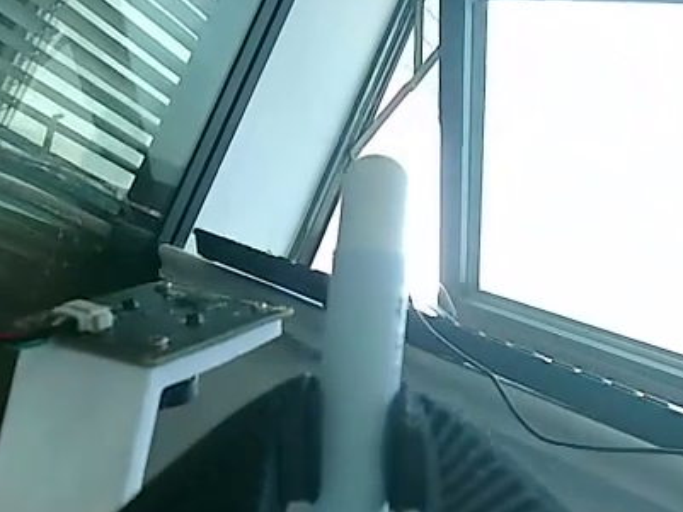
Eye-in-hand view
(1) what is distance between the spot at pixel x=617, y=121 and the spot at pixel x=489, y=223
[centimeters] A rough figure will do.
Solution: ~19 cm
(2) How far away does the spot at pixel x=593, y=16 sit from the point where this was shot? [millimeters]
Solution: Maybe 773 mm.
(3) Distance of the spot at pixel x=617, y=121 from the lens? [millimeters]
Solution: 785 mm.
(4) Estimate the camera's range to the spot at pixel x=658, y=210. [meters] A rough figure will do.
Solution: Roughly 0.76 m from the viewpoint.
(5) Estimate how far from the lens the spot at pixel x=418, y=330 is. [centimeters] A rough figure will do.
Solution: Estimated at 53 cm.
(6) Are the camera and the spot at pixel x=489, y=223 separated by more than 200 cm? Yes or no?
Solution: no
